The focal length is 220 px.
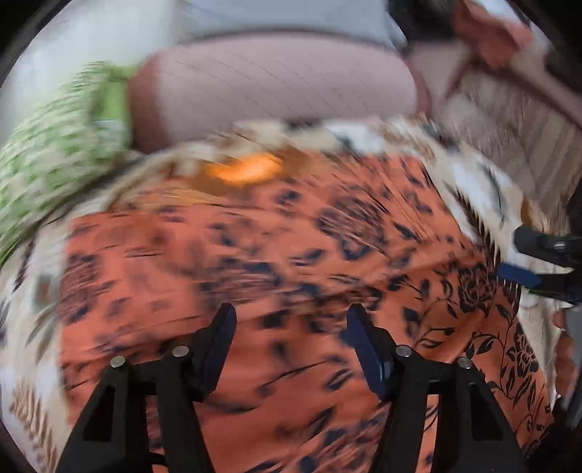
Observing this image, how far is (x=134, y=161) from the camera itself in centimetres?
34.1

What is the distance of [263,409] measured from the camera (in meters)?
0.132

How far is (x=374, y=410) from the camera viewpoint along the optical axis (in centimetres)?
12.7

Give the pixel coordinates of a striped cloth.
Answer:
[527,145]

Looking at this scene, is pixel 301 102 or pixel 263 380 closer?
pixel 263 380

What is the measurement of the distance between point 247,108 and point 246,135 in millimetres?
62

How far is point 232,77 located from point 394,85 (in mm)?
408

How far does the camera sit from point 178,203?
25.3cm

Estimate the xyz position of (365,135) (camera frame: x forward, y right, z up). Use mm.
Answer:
(395, 154, 234)

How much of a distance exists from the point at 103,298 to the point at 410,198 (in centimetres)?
38.2

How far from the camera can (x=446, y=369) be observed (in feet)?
0.196

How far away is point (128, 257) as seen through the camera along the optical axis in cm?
18.6

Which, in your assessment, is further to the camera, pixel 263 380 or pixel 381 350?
pixel 263 380

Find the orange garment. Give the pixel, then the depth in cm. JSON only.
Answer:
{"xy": [254, 254], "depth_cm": 21.4}

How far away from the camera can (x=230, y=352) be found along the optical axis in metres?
0.158

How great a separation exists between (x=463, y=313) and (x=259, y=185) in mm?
280

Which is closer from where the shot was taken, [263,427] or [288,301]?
[263,427]

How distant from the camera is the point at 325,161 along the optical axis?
0.310 meters

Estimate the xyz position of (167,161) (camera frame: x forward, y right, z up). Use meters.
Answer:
(0.334, -0.220, 0.158)
